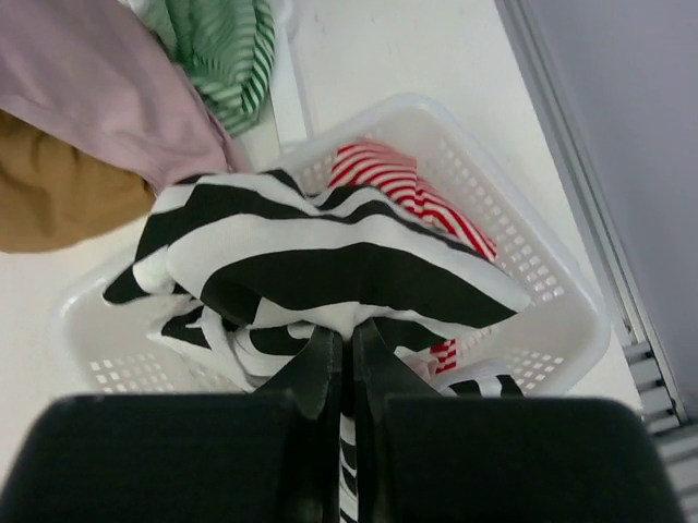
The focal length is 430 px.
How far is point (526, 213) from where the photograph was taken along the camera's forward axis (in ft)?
1.116

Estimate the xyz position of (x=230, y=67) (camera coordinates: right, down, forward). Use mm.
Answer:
(-117, -191, 406)

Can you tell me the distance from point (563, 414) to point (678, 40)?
520 mm

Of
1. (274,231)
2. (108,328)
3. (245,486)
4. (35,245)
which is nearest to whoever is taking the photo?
(245,486)

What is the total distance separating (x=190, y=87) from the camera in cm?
39.1

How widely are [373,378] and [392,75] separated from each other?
467mm

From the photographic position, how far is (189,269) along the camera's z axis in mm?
125

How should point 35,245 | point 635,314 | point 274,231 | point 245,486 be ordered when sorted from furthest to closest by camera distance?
point 635,314 > point 35,245 > point 274,231 > point 245,486

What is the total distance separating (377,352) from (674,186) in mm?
472

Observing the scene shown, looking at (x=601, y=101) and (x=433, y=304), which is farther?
(x=601, y=101)

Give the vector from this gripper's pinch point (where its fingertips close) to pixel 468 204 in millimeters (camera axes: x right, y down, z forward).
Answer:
(102, -73, 222)

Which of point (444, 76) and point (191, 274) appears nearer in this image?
point (191, 274)

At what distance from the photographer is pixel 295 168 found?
331 mm

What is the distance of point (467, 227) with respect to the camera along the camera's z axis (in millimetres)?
316

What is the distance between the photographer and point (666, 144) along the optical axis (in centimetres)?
43.2

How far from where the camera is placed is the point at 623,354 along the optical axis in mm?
433

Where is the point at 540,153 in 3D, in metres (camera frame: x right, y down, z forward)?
(0.212, -0.129, 0.482)

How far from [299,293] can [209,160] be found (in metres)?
0.333

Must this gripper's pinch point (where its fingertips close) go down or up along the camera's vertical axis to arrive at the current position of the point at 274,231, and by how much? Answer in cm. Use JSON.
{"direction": "up", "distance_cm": 2.9}

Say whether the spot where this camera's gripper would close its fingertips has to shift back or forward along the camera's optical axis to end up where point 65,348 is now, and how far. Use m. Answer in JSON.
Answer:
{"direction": "forward", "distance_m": 0.131}

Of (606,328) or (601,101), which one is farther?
(601,101)

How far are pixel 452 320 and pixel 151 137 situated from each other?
0.344m

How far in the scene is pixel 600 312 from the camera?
1.070 feet

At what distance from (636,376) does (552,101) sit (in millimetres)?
334

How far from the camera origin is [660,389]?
450 mm

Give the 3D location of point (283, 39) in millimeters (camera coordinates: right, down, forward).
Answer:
(-75, -243, 454)

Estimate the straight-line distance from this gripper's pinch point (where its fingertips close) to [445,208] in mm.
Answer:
188
